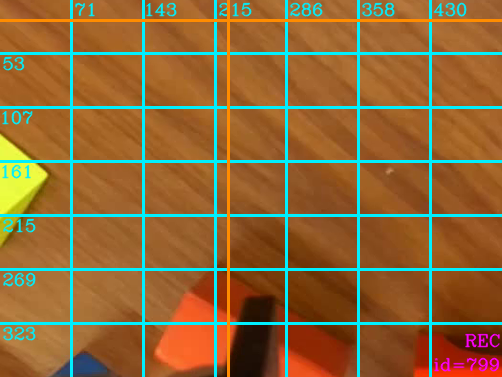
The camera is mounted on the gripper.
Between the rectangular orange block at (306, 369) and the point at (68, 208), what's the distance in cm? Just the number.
11.0
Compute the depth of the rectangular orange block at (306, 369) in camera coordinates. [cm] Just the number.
22.6
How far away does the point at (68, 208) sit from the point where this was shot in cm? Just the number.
27.4
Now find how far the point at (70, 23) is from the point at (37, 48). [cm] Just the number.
1.6
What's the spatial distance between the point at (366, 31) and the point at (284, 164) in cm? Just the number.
5.2
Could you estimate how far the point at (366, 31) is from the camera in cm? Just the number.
23.4
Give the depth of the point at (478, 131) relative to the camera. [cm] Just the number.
22.9
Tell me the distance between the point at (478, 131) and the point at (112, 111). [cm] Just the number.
12.8
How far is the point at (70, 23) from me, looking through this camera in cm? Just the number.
25.9
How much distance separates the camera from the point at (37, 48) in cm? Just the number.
26.4
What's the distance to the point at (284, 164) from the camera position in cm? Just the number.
24.7
